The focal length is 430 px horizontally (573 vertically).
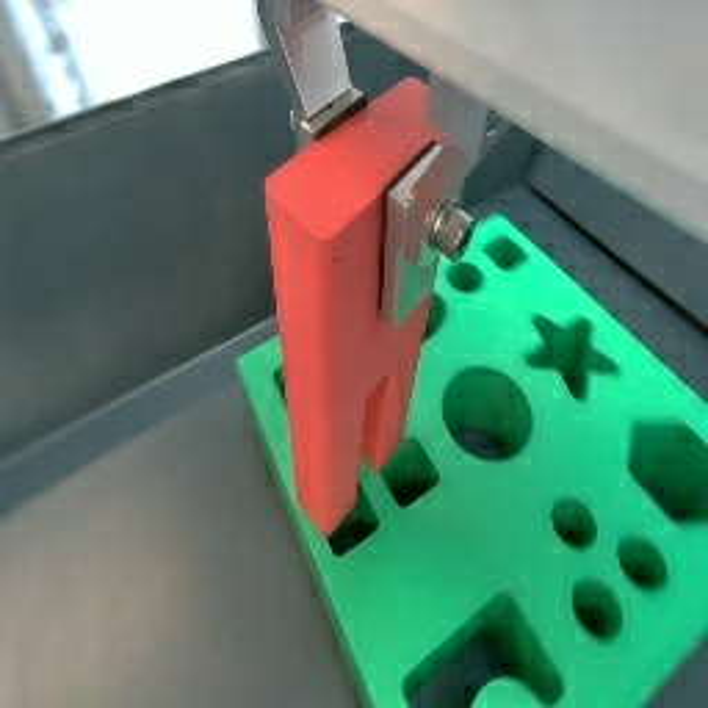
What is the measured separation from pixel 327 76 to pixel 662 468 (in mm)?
269

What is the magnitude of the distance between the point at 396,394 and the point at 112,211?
22.1 centimetres

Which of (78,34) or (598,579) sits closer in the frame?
(598,579)

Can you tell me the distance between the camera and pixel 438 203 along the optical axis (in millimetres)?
110

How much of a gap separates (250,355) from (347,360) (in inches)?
6.29

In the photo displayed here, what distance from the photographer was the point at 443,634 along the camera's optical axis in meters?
0.195

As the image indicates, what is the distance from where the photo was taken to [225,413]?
0.325 meters

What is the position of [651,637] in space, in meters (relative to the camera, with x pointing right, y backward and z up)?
(0.136, -0.190, -0.095)

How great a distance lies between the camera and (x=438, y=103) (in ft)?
0.359

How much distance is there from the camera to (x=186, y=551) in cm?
27.2

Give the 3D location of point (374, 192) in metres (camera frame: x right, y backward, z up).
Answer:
(0.007, -0.113, 0.032)

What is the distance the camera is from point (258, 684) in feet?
0.761

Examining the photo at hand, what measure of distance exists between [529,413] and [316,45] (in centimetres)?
20.5

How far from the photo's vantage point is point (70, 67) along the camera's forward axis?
37.3cm

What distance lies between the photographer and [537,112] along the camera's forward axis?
0.238ft

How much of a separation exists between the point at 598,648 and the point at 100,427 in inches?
13.04

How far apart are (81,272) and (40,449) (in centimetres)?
10.8

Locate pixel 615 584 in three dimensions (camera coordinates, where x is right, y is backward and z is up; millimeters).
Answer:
(127, -202, -82)

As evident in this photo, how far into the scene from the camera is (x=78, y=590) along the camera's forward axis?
26.1cm

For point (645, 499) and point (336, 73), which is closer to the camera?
point (336, 73)

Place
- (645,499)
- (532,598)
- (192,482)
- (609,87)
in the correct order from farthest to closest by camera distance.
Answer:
(192,482), (645,499), (532,598), (609,87)

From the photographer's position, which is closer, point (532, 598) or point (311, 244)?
point (311, 244)

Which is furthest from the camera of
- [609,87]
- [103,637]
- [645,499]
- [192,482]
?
[192,482]
